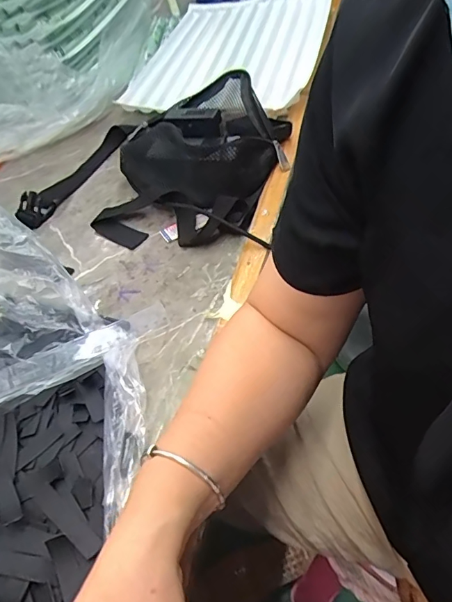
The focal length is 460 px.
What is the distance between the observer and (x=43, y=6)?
73.8cm

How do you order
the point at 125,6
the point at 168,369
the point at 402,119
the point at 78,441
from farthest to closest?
the point at 125,6, the point at 168,369, the point at 78,441, the point at 402,119

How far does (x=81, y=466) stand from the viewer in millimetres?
382

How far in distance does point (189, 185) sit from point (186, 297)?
16.2 centimetres

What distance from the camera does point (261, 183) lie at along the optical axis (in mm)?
604

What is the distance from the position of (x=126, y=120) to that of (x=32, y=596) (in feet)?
2.48

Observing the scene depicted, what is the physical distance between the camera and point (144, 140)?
2.114ft

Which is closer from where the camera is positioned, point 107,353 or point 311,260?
point 311,260

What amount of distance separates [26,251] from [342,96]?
1.225 ft

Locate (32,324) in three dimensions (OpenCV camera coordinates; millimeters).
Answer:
(-198, 25, 468)

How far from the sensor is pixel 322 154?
0.26 meters

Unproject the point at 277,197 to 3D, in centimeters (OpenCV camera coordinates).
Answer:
(6.3, -12.8, 56.5)

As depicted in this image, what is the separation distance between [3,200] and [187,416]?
53.1 cm

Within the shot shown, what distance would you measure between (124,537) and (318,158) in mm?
238

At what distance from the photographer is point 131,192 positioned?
648 millimetres

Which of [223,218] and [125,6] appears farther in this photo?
[125,6]

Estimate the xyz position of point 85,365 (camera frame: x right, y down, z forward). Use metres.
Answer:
(-0.137, 0.063, 0.445)

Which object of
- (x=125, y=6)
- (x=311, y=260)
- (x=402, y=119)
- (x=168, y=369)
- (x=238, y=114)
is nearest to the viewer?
(x=402, y=119)

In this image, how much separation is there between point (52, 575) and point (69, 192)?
51.0 centimetres

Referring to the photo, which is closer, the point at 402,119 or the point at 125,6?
the point at 402,119

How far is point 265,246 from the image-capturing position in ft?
1.67

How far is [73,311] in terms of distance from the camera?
1.565 ft

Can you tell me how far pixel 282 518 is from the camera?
1.611 feet
